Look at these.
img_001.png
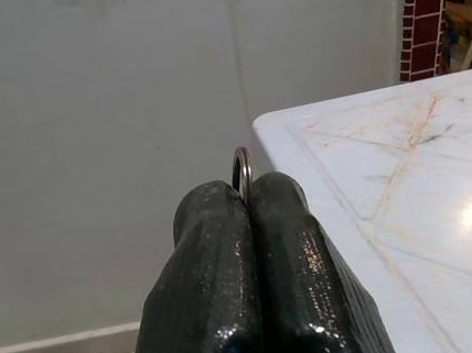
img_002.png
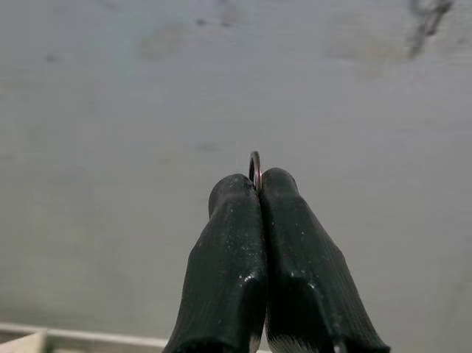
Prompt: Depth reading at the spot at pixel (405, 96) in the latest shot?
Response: About 41.3 cm.

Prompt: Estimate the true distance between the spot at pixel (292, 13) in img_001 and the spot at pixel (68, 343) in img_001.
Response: About 90.5 cm.

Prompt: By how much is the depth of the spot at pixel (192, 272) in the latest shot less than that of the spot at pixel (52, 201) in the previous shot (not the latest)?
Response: 83.3 cm.

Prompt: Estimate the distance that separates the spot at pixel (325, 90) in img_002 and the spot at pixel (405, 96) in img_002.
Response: About 10.9 cm.

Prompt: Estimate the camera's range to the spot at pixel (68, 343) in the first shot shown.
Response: About 105.9 cm.

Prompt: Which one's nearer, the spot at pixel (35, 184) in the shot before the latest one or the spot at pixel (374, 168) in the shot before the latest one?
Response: The spot at pixel (374, 168) in the shot before the latest one.

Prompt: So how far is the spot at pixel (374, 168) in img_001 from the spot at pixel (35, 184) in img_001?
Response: About 73.7 cm.

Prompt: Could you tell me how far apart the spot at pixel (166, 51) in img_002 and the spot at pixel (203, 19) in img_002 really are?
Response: About 7.5 cm.

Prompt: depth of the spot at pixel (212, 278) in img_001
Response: About 6.1 cm.

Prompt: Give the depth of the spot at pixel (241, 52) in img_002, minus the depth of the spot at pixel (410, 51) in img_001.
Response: -41.3 cm.

